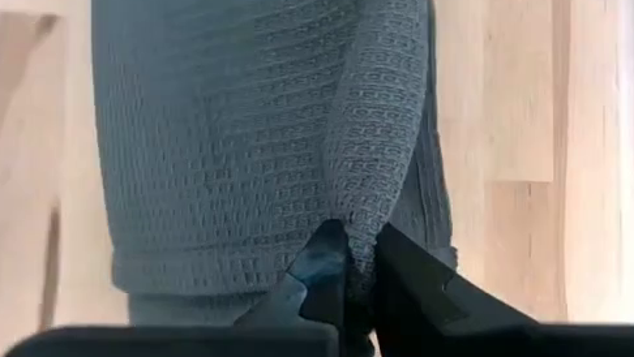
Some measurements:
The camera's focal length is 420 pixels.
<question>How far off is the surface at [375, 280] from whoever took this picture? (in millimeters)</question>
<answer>Seen from the camera, the surface at [375, 280] lies at a depth of 92 mm.</answer>
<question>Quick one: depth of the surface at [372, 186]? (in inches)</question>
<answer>The range from the camera to the surface at [372, 186] is 3.8 in.</answer>
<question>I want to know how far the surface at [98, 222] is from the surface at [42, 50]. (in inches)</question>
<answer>The surface at [98, 222] and the surface at [42, 50] are 3.4 in apart.</answer>
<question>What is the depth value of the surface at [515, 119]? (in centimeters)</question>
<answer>The depth of the surface at [515, 119] is 24.2 cm.</answer>
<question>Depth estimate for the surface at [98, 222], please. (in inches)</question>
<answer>Seen from the camera, the surface at [98, 222] lies at a depth of 7.9 in.</answer>
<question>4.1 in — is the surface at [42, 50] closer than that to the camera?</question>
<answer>no</answer>
